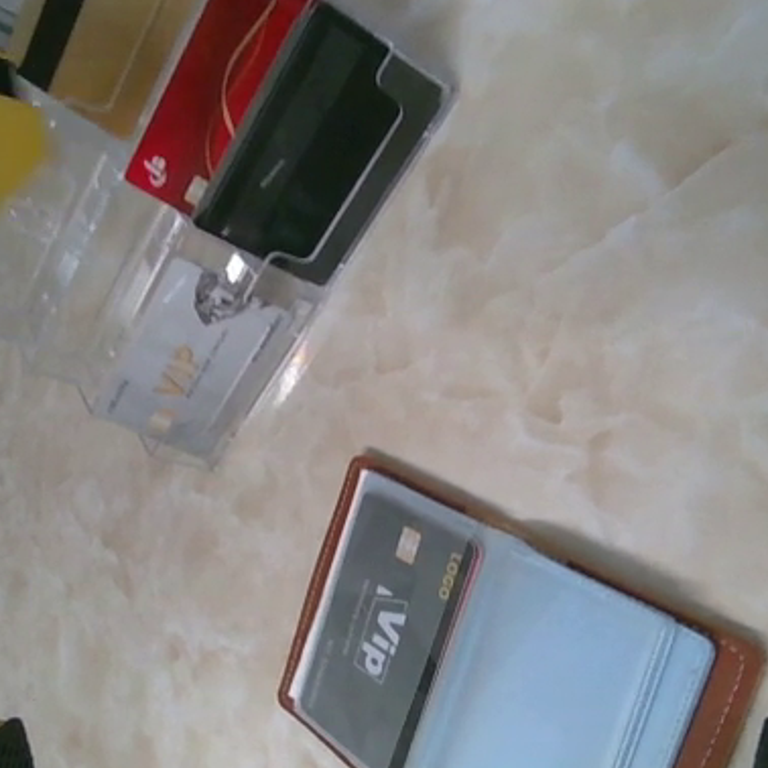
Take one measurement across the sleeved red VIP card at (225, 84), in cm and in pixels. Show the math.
Real size ≈ 2.8 cm
Opposite edges: (180, 59), (251, 99)
Size in the image = √((251 - 180)² + (99 - 59)²) = 81 px
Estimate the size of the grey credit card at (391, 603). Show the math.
Real size ≈ 8.5 cm
Opposite edges: (341, 745), (423, 517)
Size in the image = √((423 - 341)² + (745 - 517)²) = 242 px
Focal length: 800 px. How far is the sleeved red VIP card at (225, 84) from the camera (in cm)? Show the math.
Depth = focal length × real size / size in the image = 800 × 2.8 / 81 = 27.7 cm
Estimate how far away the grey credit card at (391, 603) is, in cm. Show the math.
Depth = focal length × real size / size in the image = 800 × 8.5 / 242 = 28.1 cm
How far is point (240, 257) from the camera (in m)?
0.318
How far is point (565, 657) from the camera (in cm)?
22.1
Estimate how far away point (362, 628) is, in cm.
27.8
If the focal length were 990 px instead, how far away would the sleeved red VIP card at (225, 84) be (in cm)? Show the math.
Depth = focal length × real size / size in the image = 990 × 2.8 / 81 = 34.2 cm
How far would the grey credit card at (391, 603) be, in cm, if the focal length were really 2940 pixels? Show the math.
Depth = focal length × real size / size in the image = 2940 × 8.5 / 242 = 103.3 cm
